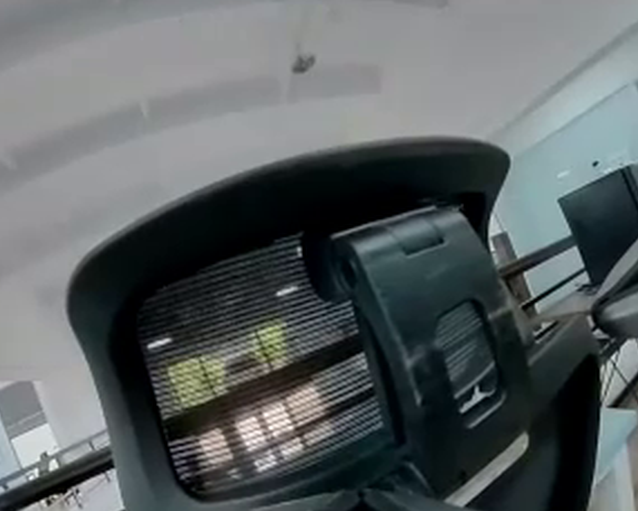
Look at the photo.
Query: Guess how far the point at (314, 45) is from the lens. (Unit: feet)
Result: Roughly 10.6 feet.
Query: Guess how far the point at (83, 101) is from the lens. (Unit: feet)
Result: Roughly 8.8 feet.
Query: Guess how far the point at (339, 131) is from the lens. (Unit: feet)
Result: Roughly 14.8 feet.
Query: Guess how far the point at (618, 198) is from the lens. (Unit: feet)
Result: Roughly 3.7 feet.
Query: Guess how far the point at (162, 144) is from the lens. (Unit: feet)
Result: Roughly 11.7 feet.
Query: Guess how far the point at (151, 52) is from the lens. (Unit: feet)
Result: Roughly 8.7 feet.
Query: Distance of the point at (610, 200) from camera < 7 feet?
Result: Yes.
